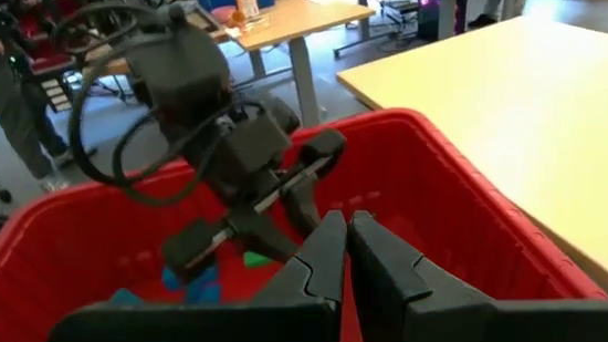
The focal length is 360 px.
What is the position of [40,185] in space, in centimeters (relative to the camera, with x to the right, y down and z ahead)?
(-170.8, 9.3, 238.8)

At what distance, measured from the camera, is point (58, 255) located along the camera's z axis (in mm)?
437

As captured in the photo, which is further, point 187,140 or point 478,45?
point 478,45

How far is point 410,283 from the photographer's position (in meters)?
0.06

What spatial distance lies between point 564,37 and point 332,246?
1.27 meters

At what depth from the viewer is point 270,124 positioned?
10.65 inches

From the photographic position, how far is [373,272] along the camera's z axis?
75 millimetres

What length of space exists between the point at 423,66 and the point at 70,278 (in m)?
0.95

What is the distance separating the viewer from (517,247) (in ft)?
1.02

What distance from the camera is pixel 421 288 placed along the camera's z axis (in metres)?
0.06

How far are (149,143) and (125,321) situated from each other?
2849 millimetres

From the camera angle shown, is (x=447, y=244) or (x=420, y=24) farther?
(x=420, y=24)

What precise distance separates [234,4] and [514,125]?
75.56 inches

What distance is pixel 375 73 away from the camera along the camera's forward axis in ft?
3.41

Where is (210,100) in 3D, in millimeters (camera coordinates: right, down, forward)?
(-70, -53, 272)

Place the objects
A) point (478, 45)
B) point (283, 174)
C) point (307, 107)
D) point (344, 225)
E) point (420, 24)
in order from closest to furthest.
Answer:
point (344, 225) → point (283, 174) → point (478, 45) → point (307, 107) → point (420, 24)

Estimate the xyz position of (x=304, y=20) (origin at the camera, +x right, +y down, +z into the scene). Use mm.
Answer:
(4, -824, 1952)

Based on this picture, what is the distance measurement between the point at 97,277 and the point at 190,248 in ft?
0.97

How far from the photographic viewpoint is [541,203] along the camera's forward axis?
55.4 cm

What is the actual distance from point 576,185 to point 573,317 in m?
0.68

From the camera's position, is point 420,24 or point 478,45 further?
point 420,24

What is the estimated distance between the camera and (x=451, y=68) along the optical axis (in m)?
0.98

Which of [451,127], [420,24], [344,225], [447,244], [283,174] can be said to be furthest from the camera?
[420,24]
